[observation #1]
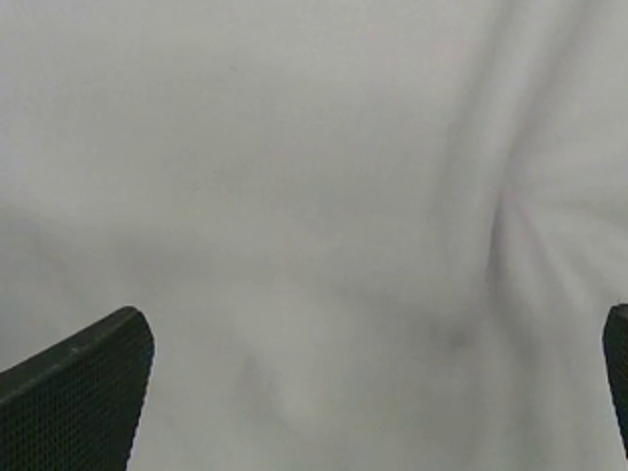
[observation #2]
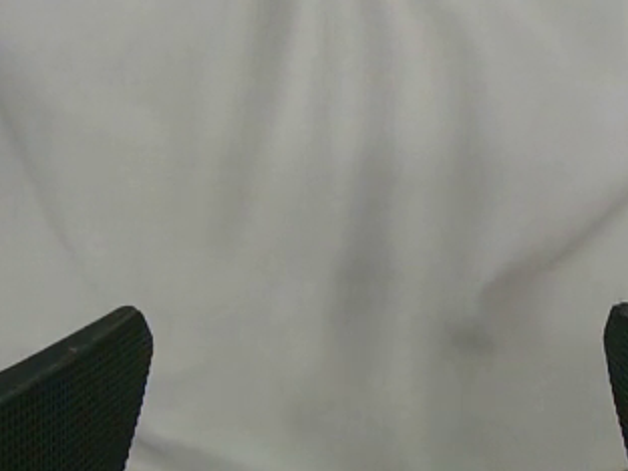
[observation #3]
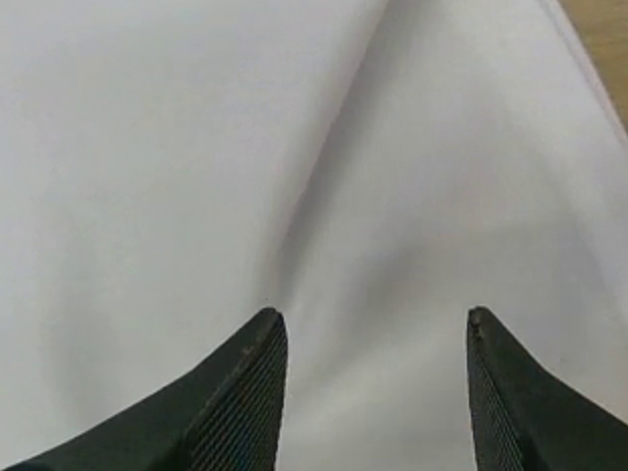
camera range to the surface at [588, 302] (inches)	7.3
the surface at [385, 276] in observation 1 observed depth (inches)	8.8
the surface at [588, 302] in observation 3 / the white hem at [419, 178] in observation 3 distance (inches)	2.0
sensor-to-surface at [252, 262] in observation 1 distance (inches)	9.2
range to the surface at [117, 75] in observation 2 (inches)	10.7
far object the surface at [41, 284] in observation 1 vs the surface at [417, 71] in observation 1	surface at [41, 284] in observation 1
